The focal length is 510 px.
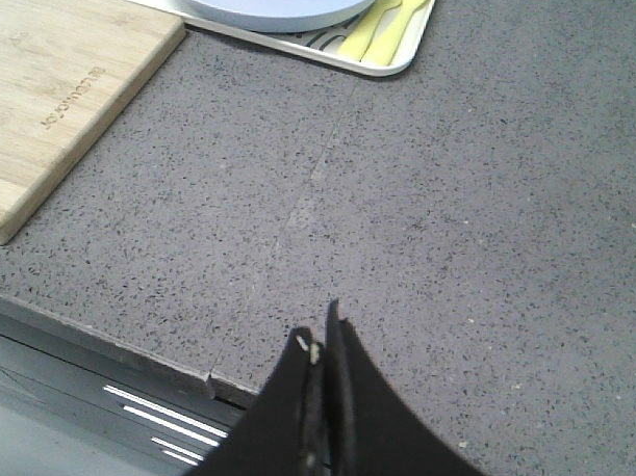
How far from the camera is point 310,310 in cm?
31.3

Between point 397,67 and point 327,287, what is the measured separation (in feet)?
0.678

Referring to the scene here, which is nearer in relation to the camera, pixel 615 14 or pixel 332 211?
pixel 332 211

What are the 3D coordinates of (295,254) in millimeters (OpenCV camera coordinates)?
(-15, 10, 333)

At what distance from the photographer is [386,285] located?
326 millimetres

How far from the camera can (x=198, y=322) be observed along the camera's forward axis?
0.993 ft

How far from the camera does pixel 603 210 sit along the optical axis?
37.3 centimetres

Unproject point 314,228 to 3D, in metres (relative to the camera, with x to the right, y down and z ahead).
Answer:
(-0.002, -0.007, 0.345)

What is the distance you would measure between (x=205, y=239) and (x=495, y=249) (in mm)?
193

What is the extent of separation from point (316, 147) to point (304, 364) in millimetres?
305

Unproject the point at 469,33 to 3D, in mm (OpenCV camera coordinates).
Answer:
(141, -190, 477)

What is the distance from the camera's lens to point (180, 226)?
13.32 inches

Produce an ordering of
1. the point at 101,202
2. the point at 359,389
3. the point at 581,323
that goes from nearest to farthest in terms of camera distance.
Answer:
the point at 359,389, the point at 581,323, the point at 101,202

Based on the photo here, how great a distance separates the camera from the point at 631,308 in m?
0.330

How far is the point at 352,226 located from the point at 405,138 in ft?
0.310

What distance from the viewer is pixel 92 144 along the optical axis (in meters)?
0.370

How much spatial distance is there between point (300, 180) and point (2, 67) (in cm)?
24.3

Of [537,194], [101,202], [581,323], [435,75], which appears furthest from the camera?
[435,75]

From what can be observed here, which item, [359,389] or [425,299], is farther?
[425,299]

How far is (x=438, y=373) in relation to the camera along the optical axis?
0.298 metres

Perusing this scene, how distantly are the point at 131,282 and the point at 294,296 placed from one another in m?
0.099

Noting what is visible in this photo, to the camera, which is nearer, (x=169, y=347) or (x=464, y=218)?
(x=169, y=347)

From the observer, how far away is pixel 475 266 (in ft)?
1.111
